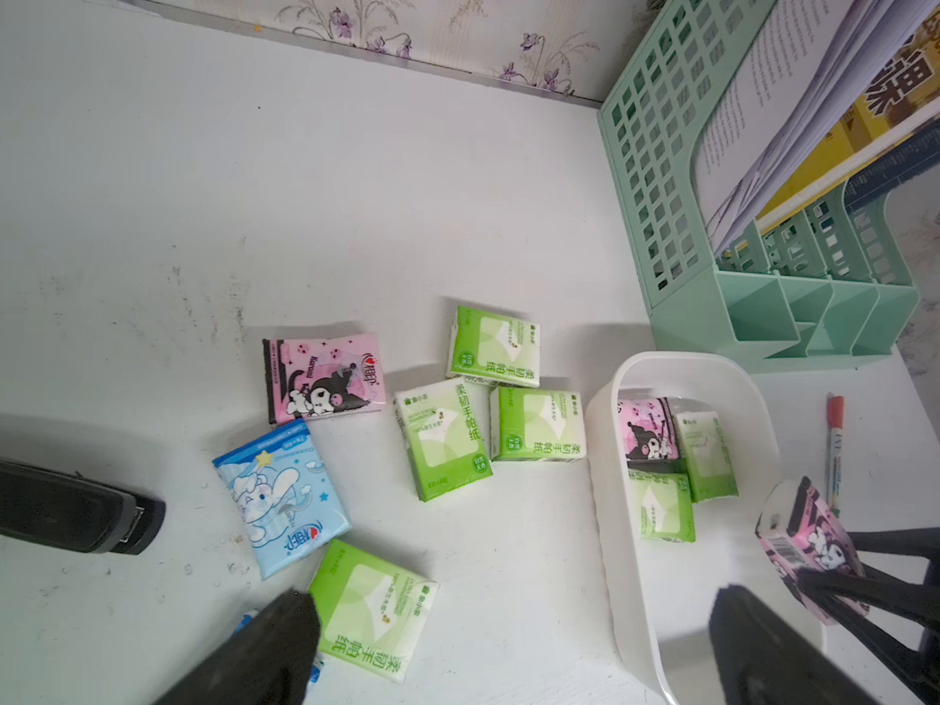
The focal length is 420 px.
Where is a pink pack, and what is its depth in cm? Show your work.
Pixel: (322, 376)
Opposite edges: (322, 339), (328, 415)
Span in the image = sqrt((328 - 322)**2 + (415 - 339)**2) = 76 px
Real span ~ 4.9 cm
Depth = focal length * real span / span in the image = 420 * 4.9 / 76 = 27.1 cm
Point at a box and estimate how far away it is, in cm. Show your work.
Pixel: (539, 430)
Opposite edges: (491, 423), (583, 424)
Span in the image = sqrt((583 - 491)**2 + (424 - 423)**2) = 92 px
Real span ~ 7.5 cm
Depth = focal length * real span / span in the image = 420 * 7.5 / 92 = 34.2 cm
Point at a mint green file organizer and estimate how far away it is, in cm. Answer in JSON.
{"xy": [809, 298], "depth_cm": 44.5}
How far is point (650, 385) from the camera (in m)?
0.386
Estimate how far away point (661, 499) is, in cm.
34.5
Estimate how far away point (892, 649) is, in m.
0.245
